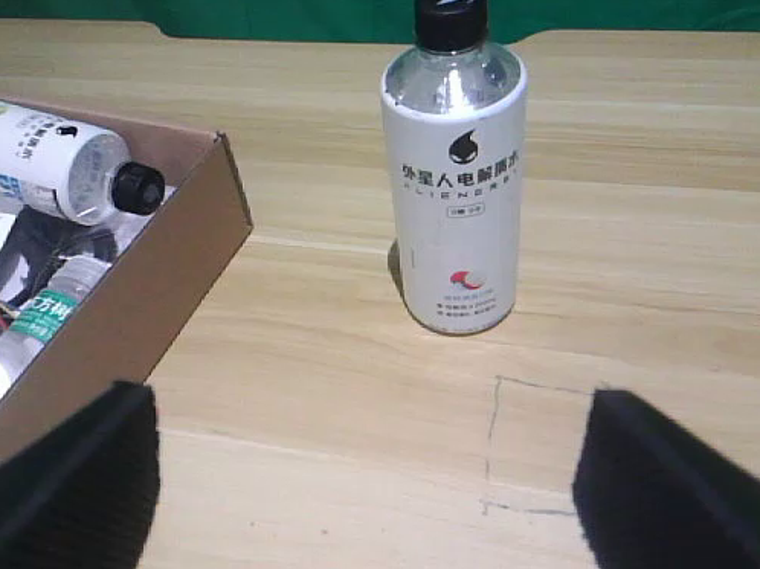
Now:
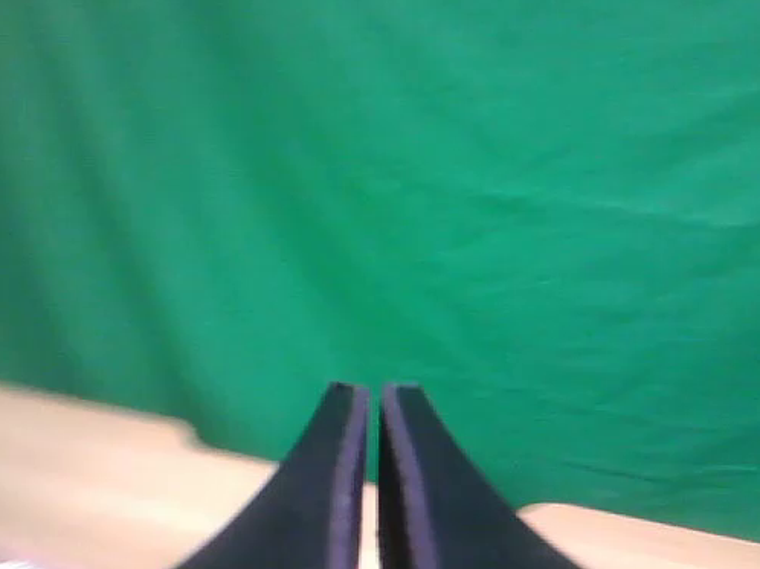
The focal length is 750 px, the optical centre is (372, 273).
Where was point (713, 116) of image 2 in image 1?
out of view
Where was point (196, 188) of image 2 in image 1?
out of view
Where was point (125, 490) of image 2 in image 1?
[106, 75]
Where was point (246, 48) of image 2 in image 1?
out of view
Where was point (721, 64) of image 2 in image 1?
out of view
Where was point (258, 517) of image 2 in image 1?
on the gripper
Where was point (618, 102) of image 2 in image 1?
out of view
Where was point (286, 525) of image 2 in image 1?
on the gripper
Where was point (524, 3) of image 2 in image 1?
out of view
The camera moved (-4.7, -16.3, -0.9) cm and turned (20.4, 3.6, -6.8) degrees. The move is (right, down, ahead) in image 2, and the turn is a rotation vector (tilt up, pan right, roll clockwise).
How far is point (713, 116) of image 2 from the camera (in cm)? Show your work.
Match in image 1: out of view, so can't triangulate
Depth by eye ≈ 75.0 cm
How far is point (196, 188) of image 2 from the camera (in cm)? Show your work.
Match in image 1: out of view, so can't triangulate
Depth by eye ≈ 96.8 cm
